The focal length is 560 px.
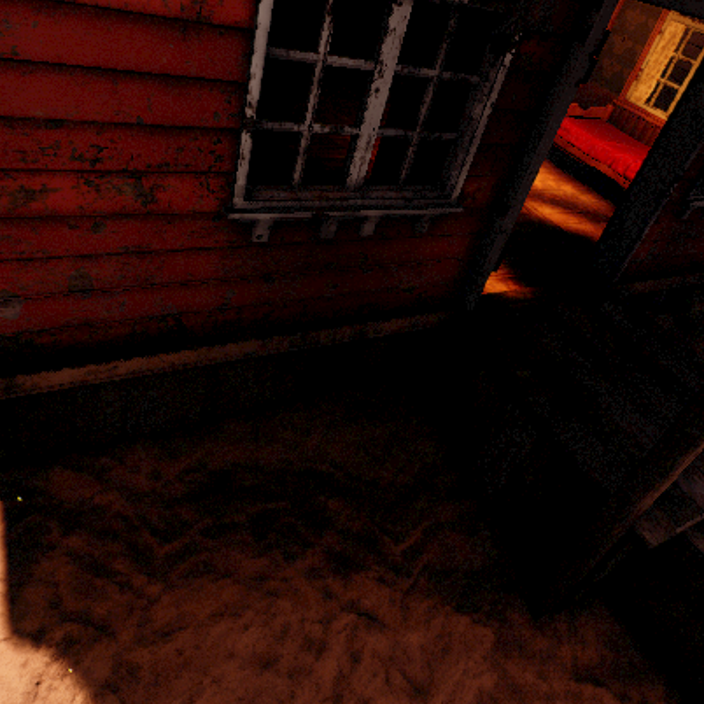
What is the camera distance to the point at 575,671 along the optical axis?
3.40 metres

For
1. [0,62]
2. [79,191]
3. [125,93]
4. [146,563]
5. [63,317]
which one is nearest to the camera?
[0,62]

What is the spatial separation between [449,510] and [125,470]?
2.11m

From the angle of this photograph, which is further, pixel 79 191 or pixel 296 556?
pixel 296 556

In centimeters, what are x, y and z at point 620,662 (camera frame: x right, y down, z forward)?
(160, 180, 349)

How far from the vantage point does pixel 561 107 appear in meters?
3.09

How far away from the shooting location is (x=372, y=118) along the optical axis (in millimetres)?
2758

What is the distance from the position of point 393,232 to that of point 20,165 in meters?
1.94

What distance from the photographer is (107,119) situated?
2.18 metres

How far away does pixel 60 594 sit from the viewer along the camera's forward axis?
3058mm

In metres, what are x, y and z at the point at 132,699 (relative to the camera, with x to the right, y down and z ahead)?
(-1.01, 1.58, 2.84)

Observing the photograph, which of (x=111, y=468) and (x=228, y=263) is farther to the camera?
(x=111, y=468)

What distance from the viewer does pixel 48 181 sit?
2.27 meters

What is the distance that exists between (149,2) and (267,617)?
2.98 m

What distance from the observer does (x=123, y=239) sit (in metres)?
2.59

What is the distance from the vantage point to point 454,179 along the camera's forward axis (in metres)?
3.25

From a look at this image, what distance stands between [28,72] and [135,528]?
2449mm

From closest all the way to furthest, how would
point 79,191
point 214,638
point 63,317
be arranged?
1. point 79,191
2. point 63,317
3. point 214,638

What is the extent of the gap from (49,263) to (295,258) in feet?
3.97

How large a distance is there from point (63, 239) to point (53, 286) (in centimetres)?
26

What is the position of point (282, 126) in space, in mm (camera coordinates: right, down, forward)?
(-328, -1092, 2590)

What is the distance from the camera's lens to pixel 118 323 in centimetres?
291
